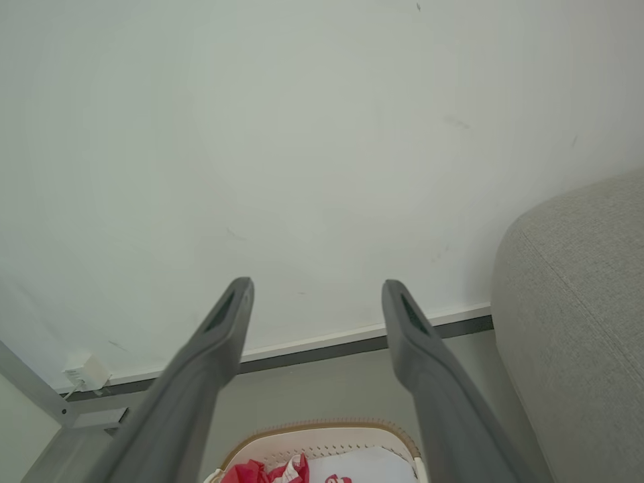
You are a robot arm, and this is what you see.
Seen from the camera, the basket at pixel x=323, y=435 lies at a depth of 466mm.
The distance from the camera to the surface at x=405, y=47 exceeds that to the surface at x=590, y=448 by 237mm.
The surface at x=55, y=47 lies at roughly 514mm from the camera.
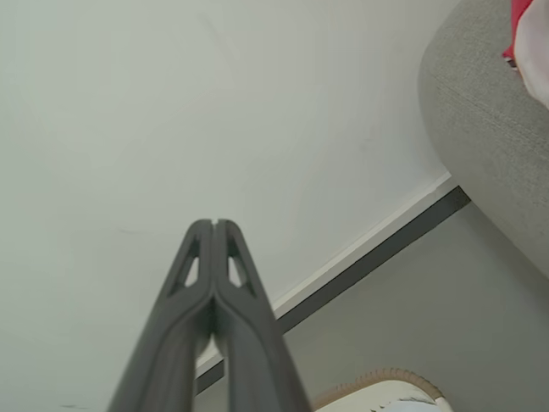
Seen from the camera, the surface at x=255, y=236 lies at a depth of 679mm.
The distance from the camera to the surface at x=418, y=334 exceeds that to the surface at x=466, y=97 by 273mm.
The surface at x=274, y=108 lies at roughly 570mm from the camera.
